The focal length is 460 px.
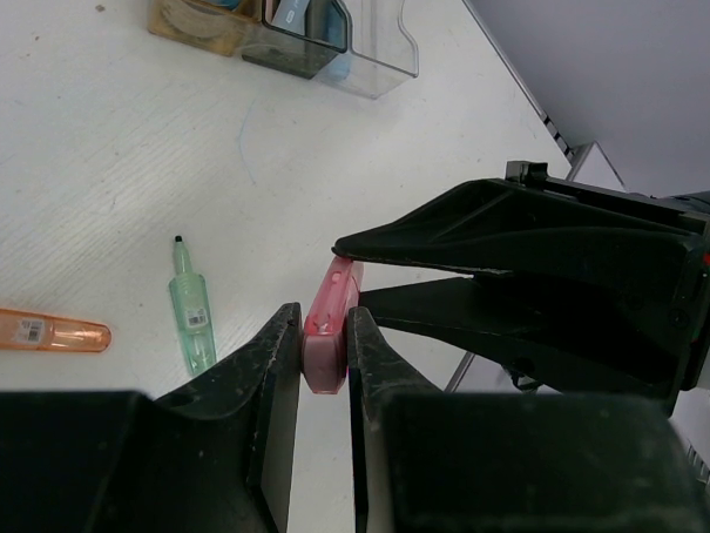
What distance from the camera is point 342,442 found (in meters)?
0.435

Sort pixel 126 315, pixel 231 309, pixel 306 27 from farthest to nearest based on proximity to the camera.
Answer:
pixel 306 27
pixel 231 309
pixel 126 315

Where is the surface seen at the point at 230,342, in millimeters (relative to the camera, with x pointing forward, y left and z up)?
(388, 105, -64)

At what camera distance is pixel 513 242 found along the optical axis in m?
0.166

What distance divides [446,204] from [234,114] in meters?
0.275

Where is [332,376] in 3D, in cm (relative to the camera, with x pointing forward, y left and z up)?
(13.7, 0.7, -3.2)

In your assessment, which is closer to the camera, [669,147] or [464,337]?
[464,337]

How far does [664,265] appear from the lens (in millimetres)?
141

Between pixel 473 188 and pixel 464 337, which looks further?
pixel 473 188

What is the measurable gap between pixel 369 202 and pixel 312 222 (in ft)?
0.235

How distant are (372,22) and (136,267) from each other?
0.364m

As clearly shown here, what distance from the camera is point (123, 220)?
352 mm

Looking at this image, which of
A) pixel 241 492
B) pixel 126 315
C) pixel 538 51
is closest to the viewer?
pixel 241 492

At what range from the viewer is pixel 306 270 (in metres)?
0.433

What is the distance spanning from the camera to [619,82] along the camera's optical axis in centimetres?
62.6

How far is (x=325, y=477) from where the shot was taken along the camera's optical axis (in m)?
0.422

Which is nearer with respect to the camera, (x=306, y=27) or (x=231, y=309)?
(x=231, y=309)

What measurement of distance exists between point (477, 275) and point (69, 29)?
355 mm

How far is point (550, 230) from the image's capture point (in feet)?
0.524

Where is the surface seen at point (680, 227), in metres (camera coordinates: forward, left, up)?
(0.153, -0.107, 0.013)

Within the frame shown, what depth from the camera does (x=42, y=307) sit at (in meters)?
0.317

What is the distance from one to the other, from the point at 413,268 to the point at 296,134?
7.37 inches

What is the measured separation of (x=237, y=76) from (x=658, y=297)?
1.262 ft
